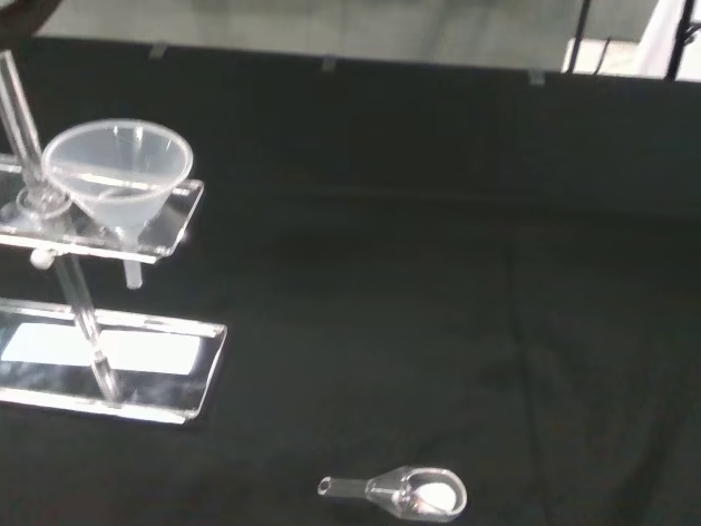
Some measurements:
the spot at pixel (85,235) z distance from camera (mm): 441
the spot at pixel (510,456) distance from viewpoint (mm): 536
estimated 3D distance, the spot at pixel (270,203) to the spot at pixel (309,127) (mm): 156
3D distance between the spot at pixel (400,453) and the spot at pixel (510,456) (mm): 86
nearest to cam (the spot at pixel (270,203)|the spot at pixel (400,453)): spot at pixel (400,453)
